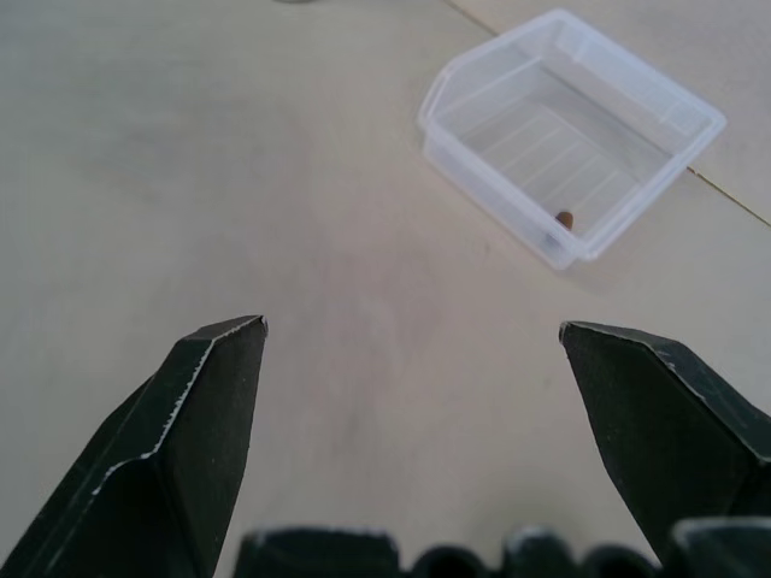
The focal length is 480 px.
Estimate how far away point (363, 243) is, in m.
0.210
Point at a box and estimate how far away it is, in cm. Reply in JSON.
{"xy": [569, 129], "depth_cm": 27.8}
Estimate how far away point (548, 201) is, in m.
0.243
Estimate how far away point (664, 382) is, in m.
0.069
